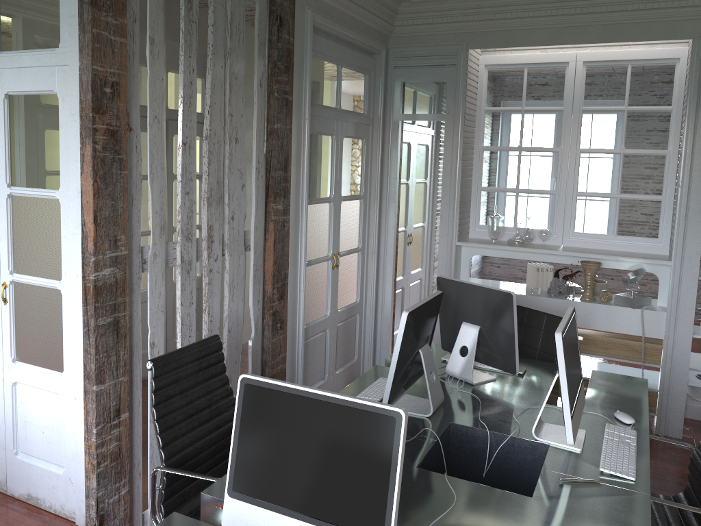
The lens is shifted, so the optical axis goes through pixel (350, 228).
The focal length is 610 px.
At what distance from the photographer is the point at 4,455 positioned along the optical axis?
3.15 m

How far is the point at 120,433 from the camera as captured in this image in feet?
8.39

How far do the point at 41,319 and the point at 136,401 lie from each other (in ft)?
2.31

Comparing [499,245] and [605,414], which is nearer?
[605,414]

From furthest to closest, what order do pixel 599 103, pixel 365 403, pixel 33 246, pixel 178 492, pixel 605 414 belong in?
pixel 599 103 > pixel 33 246 > pixel 605 414 > pixel 178 492 > pixel 365 403

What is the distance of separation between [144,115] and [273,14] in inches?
67.3

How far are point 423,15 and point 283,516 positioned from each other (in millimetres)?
3872

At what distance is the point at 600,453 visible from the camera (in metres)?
2.31

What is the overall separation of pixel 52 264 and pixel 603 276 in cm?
677

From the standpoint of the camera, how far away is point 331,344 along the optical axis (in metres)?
4.42

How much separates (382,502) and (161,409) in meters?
1.18

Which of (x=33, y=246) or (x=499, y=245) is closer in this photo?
(x=33, y=246)

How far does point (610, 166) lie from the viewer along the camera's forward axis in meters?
4.51

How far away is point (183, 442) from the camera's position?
236cm

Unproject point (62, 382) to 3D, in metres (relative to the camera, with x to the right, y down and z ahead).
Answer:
(-1.38, 0.74, 2.91)

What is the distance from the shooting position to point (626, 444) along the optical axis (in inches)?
92.6

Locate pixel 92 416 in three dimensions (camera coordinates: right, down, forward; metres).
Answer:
(-1.04, 0.75, 2.44)

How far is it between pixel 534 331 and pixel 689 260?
1.21 meters

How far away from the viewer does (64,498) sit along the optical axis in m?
2.98

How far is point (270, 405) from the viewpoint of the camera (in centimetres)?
160

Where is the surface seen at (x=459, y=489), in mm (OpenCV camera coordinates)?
(360, 863, 2010)

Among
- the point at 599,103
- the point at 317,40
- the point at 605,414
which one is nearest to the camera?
the point at 605,414

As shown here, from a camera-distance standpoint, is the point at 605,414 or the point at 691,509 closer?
the point at 691,509
